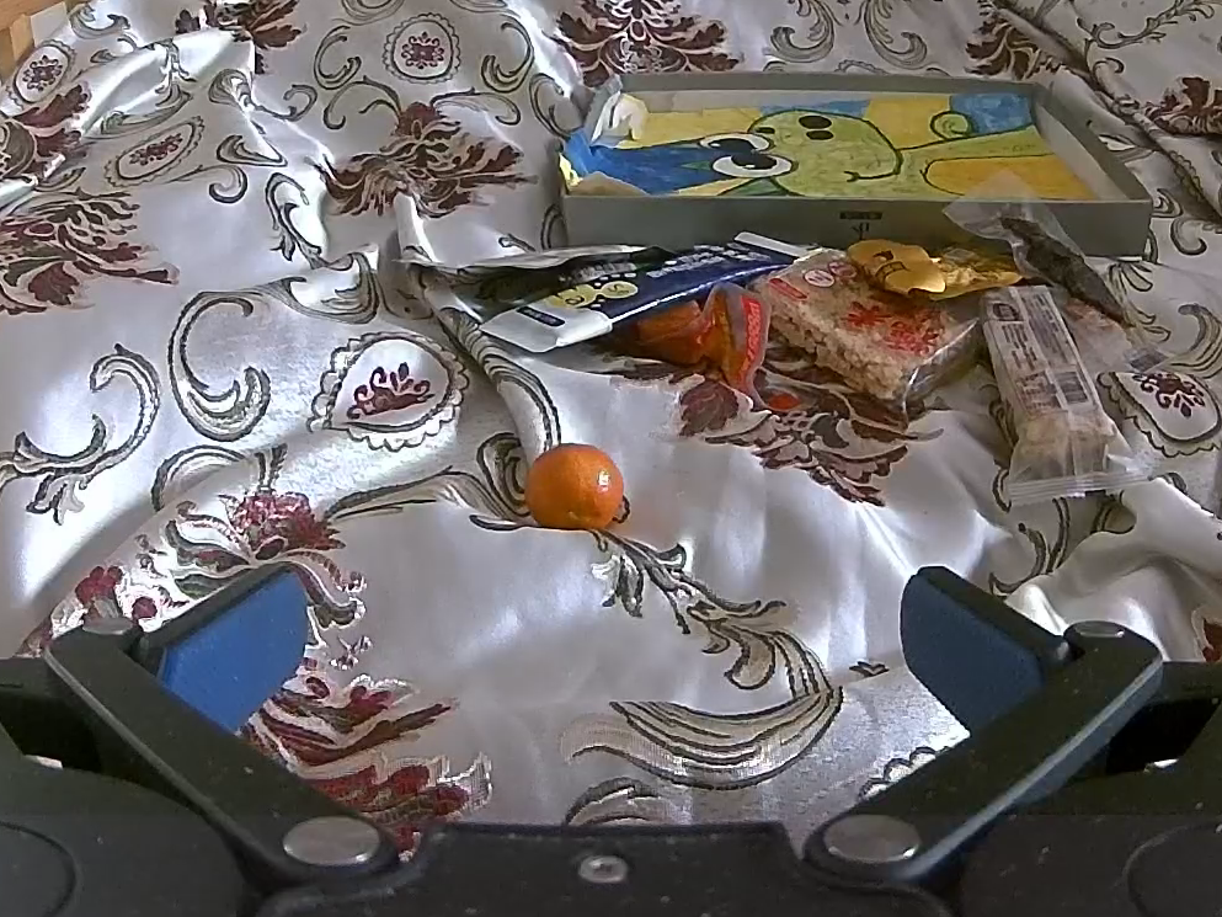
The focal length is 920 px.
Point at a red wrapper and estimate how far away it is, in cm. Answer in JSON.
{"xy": [724, 334], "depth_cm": 38.5}
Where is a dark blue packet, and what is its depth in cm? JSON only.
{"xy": [638, 291], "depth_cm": 40.2}
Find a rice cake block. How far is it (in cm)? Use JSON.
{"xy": [878, 328], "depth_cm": 40.0}
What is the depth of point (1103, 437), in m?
0.316
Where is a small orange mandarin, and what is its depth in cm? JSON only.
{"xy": [576, 488], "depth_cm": 30.9}
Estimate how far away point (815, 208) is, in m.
0.485
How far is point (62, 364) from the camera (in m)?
0.290
